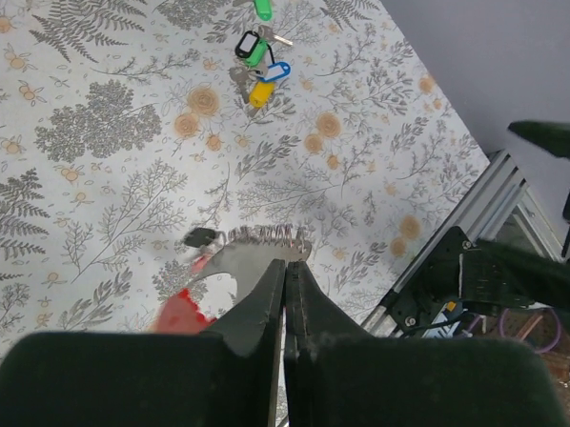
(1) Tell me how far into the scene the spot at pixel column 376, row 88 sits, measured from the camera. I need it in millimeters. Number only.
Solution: 597
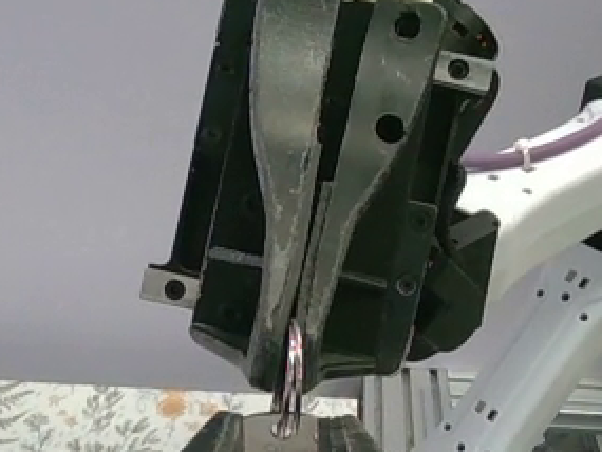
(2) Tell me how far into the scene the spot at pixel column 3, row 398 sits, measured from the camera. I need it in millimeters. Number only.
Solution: 832
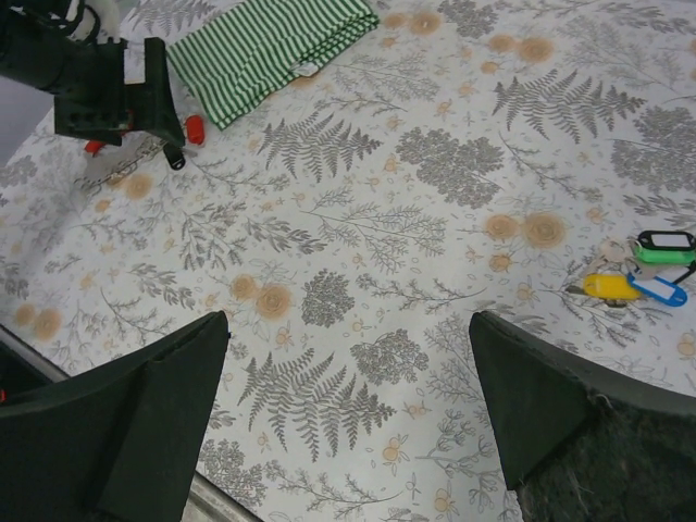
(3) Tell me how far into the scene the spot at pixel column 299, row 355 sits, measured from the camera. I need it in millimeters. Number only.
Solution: 433
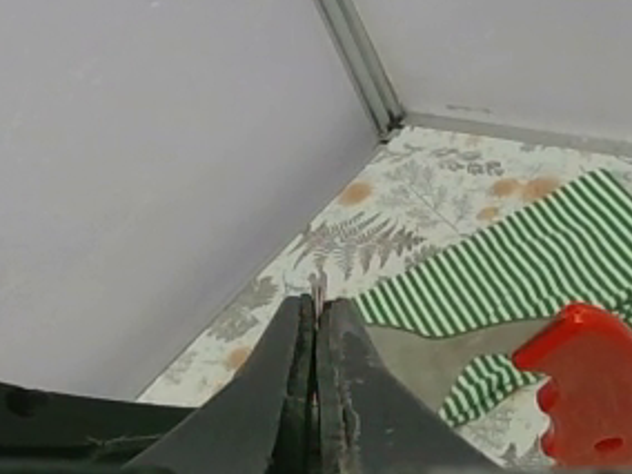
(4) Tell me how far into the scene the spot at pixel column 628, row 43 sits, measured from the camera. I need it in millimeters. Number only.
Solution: 769
